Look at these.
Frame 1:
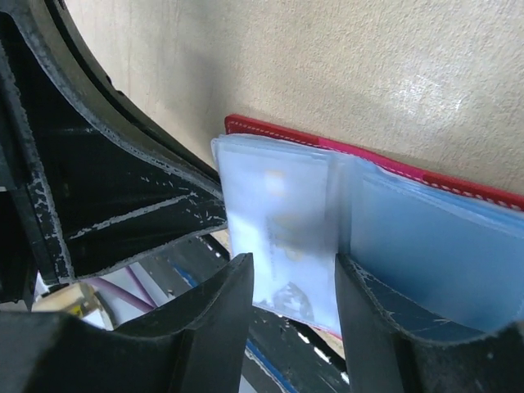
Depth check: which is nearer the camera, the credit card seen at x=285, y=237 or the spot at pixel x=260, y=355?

The credit card seen at x=285, y=237 is nearer.

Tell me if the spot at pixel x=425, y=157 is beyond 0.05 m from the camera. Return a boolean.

True

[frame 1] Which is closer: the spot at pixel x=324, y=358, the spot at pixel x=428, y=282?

The spot at pixel x=428, y=282, by the look of it.

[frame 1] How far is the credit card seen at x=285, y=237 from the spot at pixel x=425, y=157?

The distance is about 0.071 m.

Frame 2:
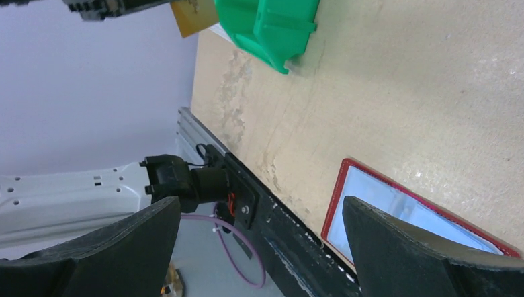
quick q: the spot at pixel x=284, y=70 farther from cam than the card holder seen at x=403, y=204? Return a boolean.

True

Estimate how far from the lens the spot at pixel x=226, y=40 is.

About 0.525 m.

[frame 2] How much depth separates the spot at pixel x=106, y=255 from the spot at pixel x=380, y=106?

Approximately 0.194 m.

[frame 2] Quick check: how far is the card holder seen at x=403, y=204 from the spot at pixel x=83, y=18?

Estimated: 0.323 m.

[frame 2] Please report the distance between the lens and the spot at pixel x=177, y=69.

It's 0.690 m away.

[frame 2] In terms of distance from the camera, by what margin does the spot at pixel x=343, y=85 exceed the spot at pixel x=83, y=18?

Looks like 0.053 m.

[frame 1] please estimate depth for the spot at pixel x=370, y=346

Looks like 0.074 m.

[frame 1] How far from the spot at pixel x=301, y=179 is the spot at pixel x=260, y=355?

About 0.164 m, straight-line.

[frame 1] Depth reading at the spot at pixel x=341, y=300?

It's about 0.120 m away.

